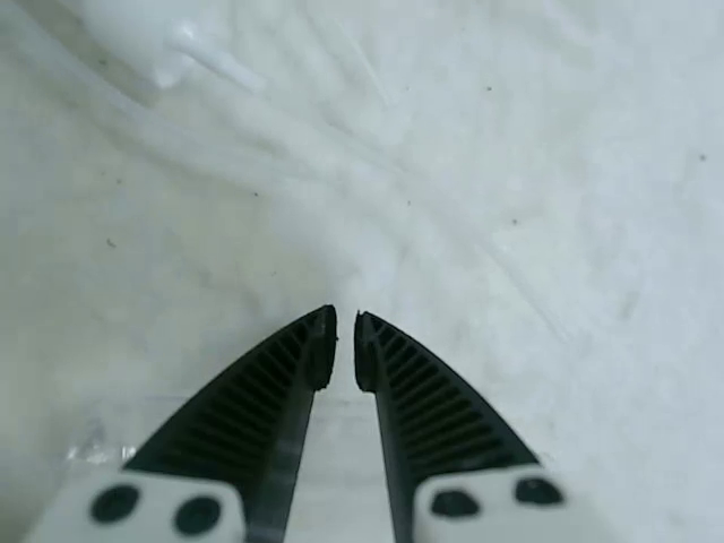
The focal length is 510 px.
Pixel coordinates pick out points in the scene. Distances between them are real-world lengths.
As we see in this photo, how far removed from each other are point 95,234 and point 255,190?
0.045 meters

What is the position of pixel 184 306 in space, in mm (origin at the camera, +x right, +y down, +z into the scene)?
(-54, 10, 149)

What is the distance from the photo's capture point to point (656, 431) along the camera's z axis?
0.595 ft

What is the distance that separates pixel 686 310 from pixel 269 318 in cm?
14.3

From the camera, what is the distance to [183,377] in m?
0.151

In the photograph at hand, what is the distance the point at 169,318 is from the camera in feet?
0.487

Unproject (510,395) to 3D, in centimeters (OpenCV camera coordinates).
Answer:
(4.6, 4.1, 16.9)

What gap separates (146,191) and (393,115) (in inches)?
2.91

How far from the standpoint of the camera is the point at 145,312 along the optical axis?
14.7 cm

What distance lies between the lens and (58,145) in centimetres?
13.8

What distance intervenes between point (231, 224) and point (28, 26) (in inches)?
2.85

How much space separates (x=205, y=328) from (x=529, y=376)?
0.105 metres

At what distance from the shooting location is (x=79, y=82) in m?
0.137

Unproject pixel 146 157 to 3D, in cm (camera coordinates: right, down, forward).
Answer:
(-6.2, -3.2, 14.2)

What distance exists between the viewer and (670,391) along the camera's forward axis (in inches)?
7.11

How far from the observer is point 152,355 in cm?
14.9

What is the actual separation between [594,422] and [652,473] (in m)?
0.033

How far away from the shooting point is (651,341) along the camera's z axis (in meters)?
0.177
